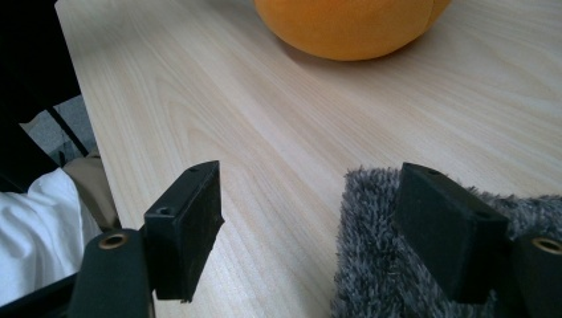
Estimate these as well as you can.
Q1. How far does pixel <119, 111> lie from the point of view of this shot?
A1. It's about 24.5 centimetres away.

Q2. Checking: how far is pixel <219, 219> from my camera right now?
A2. Maybe 9.7 centimetres.

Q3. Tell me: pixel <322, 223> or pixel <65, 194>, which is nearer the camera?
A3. The nearer one is pixel <322, 223>.

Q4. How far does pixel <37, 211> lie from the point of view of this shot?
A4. 28.7 centimetres or so.

